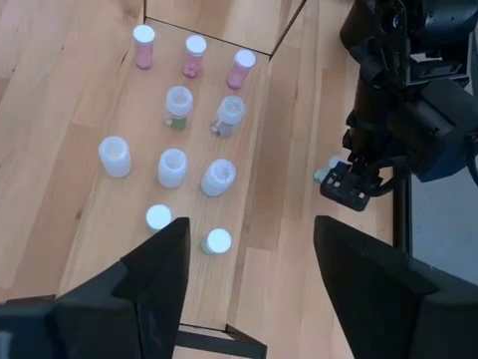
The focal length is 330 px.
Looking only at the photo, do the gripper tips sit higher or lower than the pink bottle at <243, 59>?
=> Lower.
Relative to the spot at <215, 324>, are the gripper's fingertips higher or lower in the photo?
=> Higher.
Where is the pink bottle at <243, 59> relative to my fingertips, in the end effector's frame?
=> 0.6 in right, 2.1 in up, 14.2 in forward.
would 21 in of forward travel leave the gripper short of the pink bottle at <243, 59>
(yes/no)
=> No.
